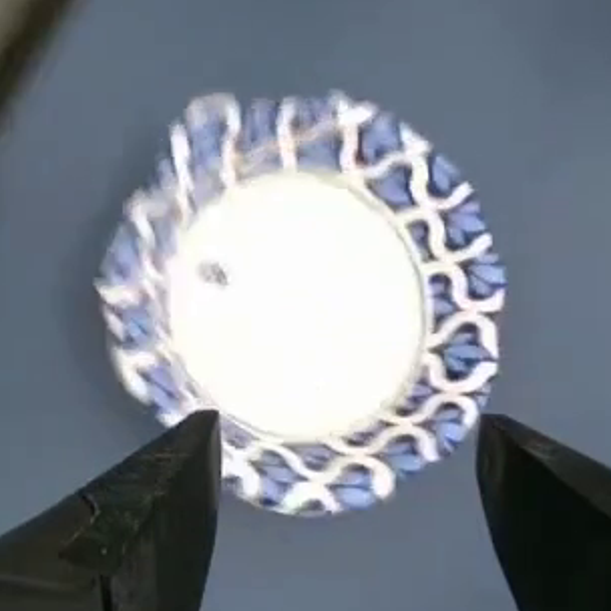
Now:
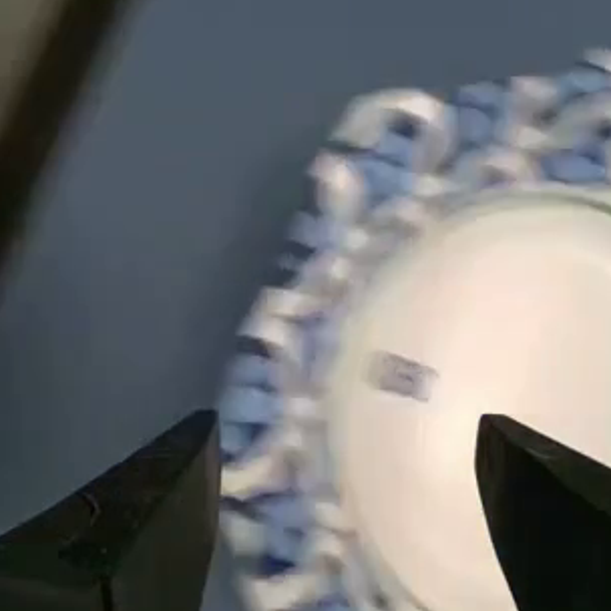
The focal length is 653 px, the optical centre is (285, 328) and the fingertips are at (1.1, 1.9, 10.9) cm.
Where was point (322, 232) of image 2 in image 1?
[171, 167]
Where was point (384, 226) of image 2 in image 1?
[205, 179]
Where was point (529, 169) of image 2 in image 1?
[291, 156]
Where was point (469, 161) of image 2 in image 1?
[256, 147]
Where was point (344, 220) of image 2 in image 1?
[183, 169]
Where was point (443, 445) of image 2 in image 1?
[236, 313]
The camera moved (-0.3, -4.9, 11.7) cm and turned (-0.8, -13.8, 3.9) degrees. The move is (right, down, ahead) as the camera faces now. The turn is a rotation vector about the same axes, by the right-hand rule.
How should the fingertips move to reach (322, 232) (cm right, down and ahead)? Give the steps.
In image 1: (171, 167)
Lens distortion: small
With the camera's turn undone = (171, 167) rotated by (0.8, 13.8, -3.9) degrees = (318, 162)
Parallax in y = 162 - 232 = -70 px
Pixels from centre = 162 - 328 = -166 px
Depth = (focal length * move down - pixels from centre * move ahead) / parallax = (653 * (-4.9) - (-166) * 11.7) / (-70) = (-3199.7 - (-1942.2)) / (-70) = -1257.5 / (-70) = 18.0 cm
Right of the camera = (x - centre x) * depth / focal length = (322 - 285) * 18.0 / 653 = 1.0 cm
Down from the camera = (y - centre y) * depth / focal length = (232 - 328) * 18.0 / 653 = -2.6 cm
From the fingertips = (right, down, depth) - fingertips = (1.0, -2.6, 18.0) - (1.1, 1.9, 10.9) = (-0.1, -4.5, 7.1) cm
Would closing now pinch that exact spot? no
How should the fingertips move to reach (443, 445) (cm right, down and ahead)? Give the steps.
In image 1: (236, 313)
Lens distortion: small
With the camera's turn undone = (236, 313) rotated by (0.8, 13.8, -3.9) degrees = (393, 302)
Parallax in y = 302 - 445 = -143 px
Pixels from centre = 302 - 328 = -26 px
Depth = (focal length * move down - pixels from centre * move ahead) / parallax = (653 * (-4.9) - (-26) * 11.7) / (-143) = (-3199.7 - (-304.2)) / (-143) = -2895.5 / (-143) = 20.2 cm
Right of the camera = (x - centre x) * depth / focal length = (443 - 285) * 20.2 / 653 = 4.9 cm
Down from the camera = (y - centre y) * depth / focal length = (445 - 328) * 20.2 / 653 = 3.6 cm
From the fingertips = (right, down, depth) - fingertips = (4.9, 3.6, 20.2) - (1.1, 1.9, 10.9) = (3.8, 1.7, 9.3) cm
Would closing now pinch that exact spot? no
